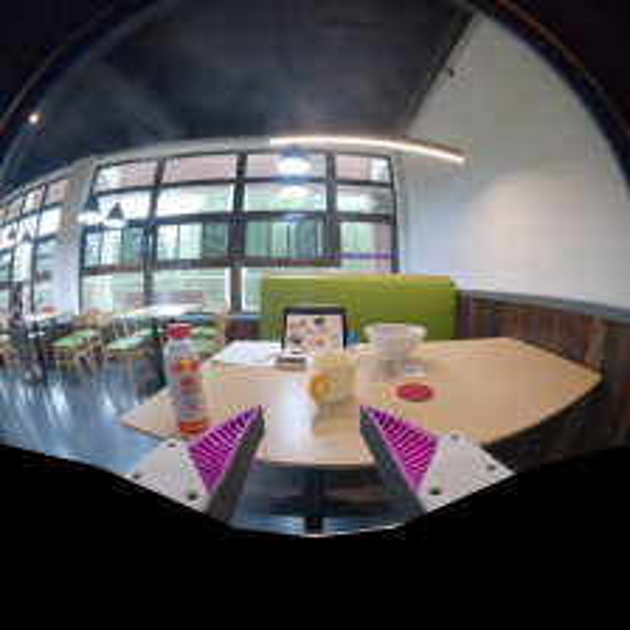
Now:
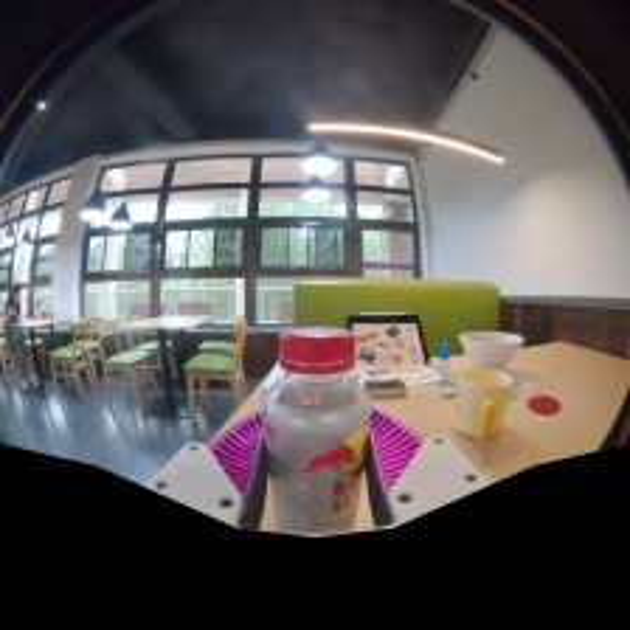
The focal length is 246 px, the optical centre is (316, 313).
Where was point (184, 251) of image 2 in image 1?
[175, 244]
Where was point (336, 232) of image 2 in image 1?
[316, 224]
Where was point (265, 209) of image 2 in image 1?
[251, 203]
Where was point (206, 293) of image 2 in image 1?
[197, 282]
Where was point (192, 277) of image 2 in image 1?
[182, 268]
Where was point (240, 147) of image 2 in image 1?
[226, 145]
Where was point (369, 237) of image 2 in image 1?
[349, 229]
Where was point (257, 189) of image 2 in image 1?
[242, 184]
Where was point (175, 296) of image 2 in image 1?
[169, 285]
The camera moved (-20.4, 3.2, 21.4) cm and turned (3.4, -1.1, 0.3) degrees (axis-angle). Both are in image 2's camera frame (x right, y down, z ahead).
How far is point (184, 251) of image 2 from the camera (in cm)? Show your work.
Same point in image 1: (175, 244)
Lens distortion: too large to triangulate
Depth by eye ~ 280.8 cm
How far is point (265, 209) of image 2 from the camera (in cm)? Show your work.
Same point in image 1: (251, 203)
Lens distortion: too large to triangulate
Depth by eye ~ 299.7 cm
